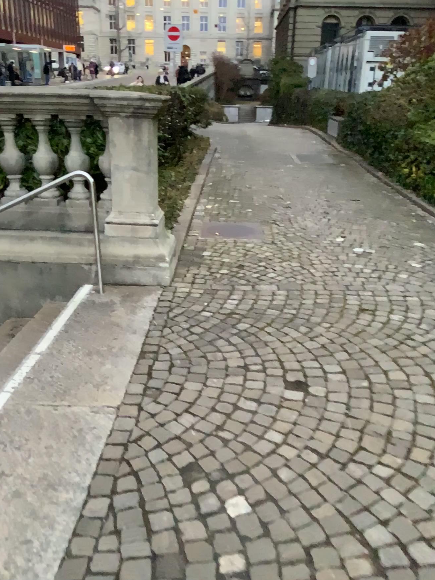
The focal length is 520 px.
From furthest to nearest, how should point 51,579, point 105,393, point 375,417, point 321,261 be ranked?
point 321,261 > point 105,393 > point 375,417 > point 51,579

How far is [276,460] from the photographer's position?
7.52 ft

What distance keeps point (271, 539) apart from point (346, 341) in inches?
67.1

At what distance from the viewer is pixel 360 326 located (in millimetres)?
3565

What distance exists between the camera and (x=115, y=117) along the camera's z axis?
3930mm

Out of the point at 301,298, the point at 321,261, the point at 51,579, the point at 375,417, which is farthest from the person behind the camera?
the point at 321,261

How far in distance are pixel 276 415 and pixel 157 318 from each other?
1320mm

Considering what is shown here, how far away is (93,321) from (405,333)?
82.4 inches

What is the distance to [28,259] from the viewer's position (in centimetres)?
419

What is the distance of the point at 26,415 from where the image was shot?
8.35 feet

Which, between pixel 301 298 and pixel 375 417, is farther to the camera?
pixel 301 298

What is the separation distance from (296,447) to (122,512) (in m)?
0.83

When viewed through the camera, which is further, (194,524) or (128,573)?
(194,524)

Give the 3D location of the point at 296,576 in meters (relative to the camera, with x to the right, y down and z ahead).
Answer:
(0.26, 0.95, 1.74)

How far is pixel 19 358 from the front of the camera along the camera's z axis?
334cm

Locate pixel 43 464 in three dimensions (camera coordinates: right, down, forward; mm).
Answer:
(-733, 739, 2201)

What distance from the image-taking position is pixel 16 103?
407cm

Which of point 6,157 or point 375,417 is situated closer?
point 375,417

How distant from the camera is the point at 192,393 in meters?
2.77

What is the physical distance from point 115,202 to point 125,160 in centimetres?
34

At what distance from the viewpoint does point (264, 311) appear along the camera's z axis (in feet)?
12.5

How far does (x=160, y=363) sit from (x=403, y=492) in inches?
58.8

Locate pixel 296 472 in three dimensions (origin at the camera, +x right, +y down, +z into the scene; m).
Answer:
(0.33, 0.77, 2.21)
